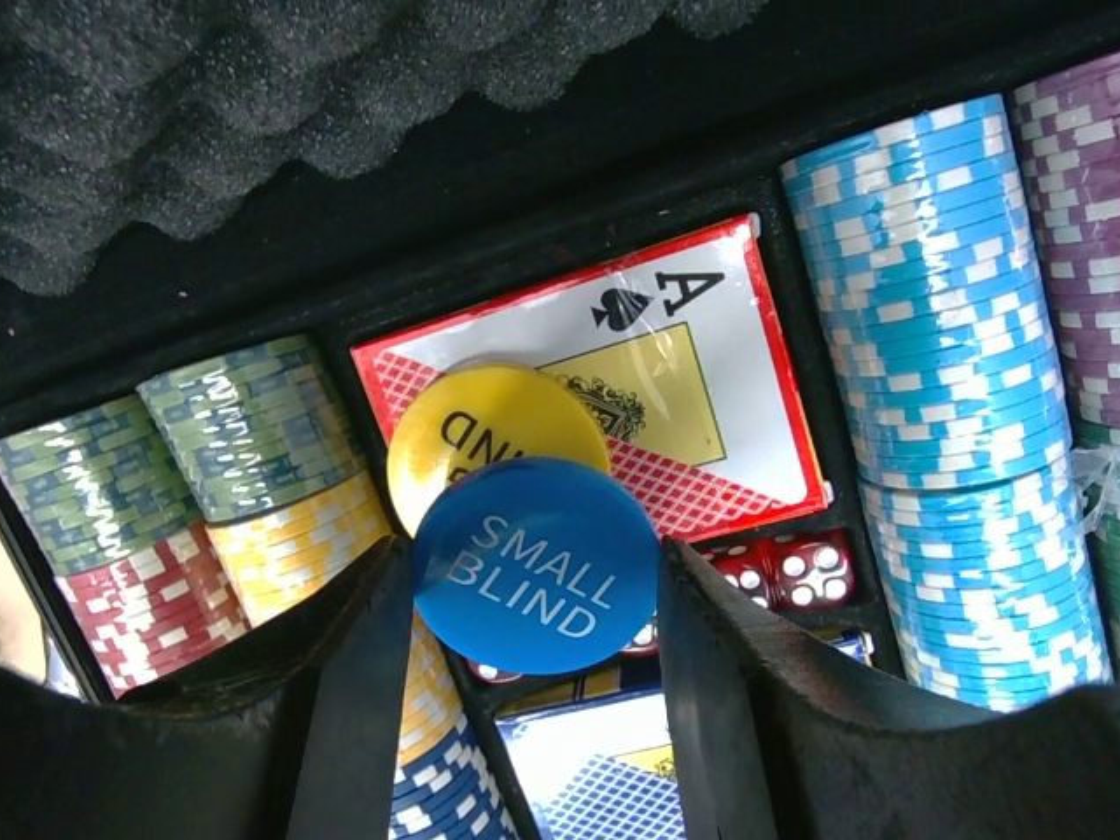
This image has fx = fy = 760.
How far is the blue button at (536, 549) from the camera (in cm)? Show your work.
Physical span ≈ 4.3 cm
Endpoints: (536, 457), (536, 674)
Apparent span = 674 - 457 = 217 px
Depth = focal length · physical span / apparent span = 760 · 4.3 / 217 = 15.1 cm
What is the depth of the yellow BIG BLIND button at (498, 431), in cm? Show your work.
Physical span ≈ 4.6 cm
Endpoints: (387, 466), (583, 406)
Apparent span = √((583 - 387)² + (466 - 406)²) = 205 px
Depth = focal length · physical span / apparent span = 760 · 4.6 / 205 = 17.1 cm
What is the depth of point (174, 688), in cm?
7.4
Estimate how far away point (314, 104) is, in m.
0.117
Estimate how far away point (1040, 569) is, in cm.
14.3
